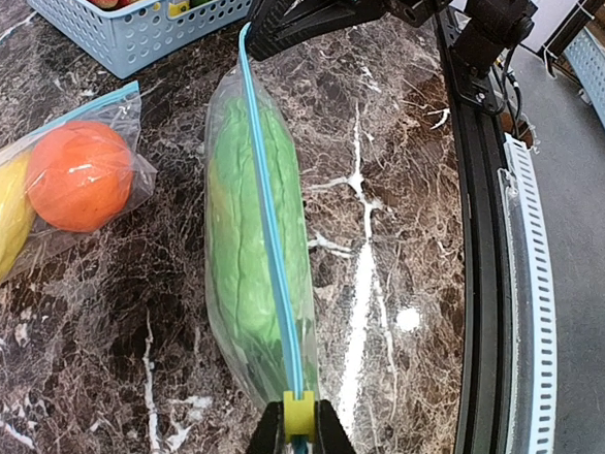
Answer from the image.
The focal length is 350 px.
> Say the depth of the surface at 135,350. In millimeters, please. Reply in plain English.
The surface at 135,350 is at a depth of 203 mm.
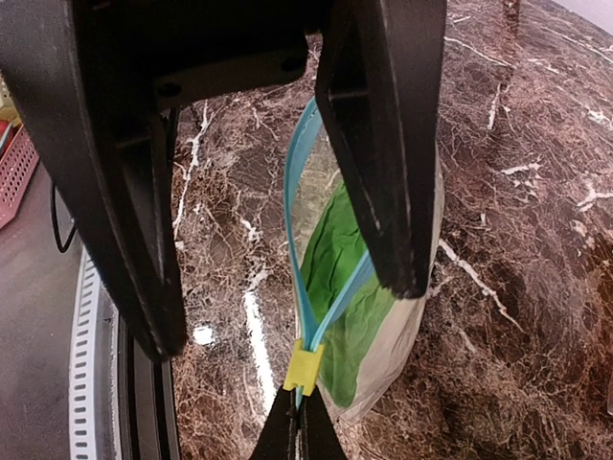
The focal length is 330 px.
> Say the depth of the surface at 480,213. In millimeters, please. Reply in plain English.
The surface at 480,213 is at a depth of 220 mm.
